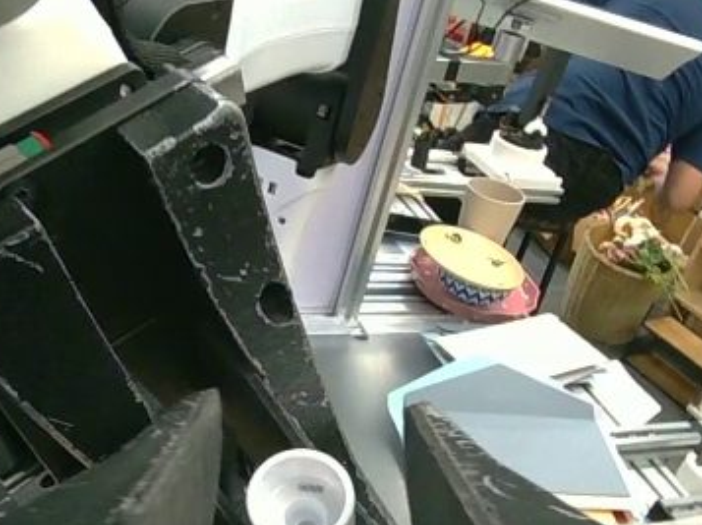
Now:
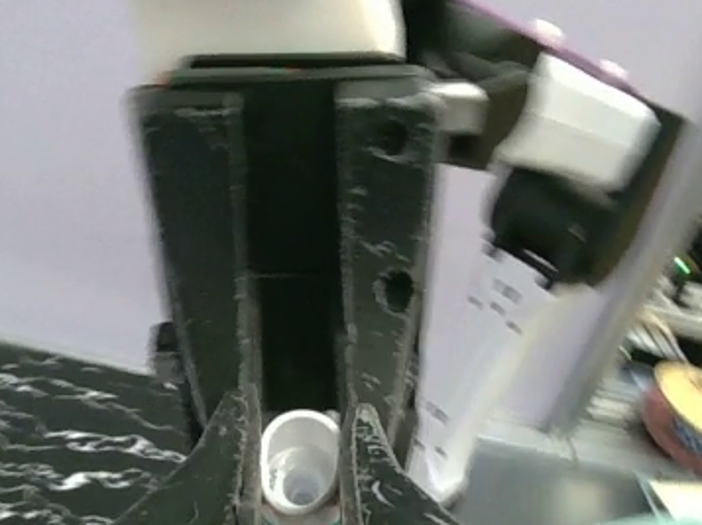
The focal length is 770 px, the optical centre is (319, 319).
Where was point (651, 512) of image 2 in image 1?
[441, 364]
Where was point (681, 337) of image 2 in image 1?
[433, 200]
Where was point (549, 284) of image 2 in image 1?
[308, 170]
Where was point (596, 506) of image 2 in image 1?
[393, 371]
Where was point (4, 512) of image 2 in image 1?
out of view
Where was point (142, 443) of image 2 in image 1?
out of view
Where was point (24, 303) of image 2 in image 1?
out of view
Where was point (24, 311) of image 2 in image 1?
out of view
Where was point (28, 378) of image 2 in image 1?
out of view
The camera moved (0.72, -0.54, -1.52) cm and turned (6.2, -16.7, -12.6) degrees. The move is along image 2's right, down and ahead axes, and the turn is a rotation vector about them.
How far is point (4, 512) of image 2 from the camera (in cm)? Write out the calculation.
Same point in image 1: out of view, so can't triangulate
Estimated depth: about 66.1 cm
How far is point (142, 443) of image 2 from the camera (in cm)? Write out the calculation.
Same point in image 1: out of view, so can't triangulate
Estimated depth: about 77.2 cm
